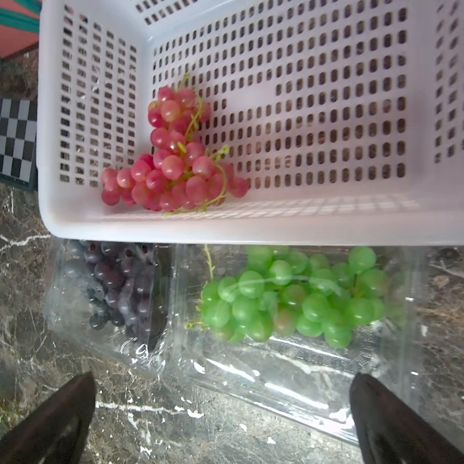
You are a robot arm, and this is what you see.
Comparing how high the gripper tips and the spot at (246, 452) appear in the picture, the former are higher.
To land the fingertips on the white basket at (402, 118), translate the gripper 13.7 centimetres right, 7.6 centimetres up and 15.2 centimetres forward.
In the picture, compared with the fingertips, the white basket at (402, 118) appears higher.
